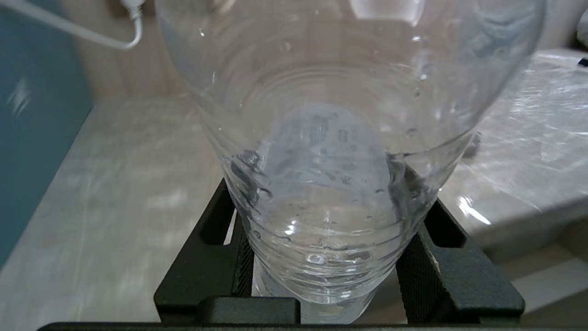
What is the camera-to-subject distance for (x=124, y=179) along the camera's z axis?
34.6cm

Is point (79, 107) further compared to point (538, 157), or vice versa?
point (79, 107)

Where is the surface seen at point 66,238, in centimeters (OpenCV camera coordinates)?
(-20.9, 6.4, 26.9)

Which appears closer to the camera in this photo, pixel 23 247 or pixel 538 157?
pixel 23 247

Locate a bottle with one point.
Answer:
(330, 152)

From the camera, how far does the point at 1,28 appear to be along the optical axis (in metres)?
0.294

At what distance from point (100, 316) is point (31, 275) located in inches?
3.27

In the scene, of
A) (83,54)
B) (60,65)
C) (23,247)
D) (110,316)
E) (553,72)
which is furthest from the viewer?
(553,72)

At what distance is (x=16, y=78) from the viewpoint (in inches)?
11.87

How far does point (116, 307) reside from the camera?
0.208 meters

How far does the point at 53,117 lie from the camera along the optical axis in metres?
0.364

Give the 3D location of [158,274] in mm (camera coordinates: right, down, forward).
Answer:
(-108, 83, 232)

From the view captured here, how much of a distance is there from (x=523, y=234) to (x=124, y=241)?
380 millimetres

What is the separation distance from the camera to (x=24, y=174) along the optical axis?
0.951 feet

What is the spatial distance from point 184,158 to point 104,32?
0.989 ft

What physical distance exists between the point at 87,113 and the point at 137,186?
9.38 inches

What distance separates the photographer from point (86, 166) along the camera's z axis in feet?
1.229

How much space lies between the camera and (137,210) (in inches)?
11.78
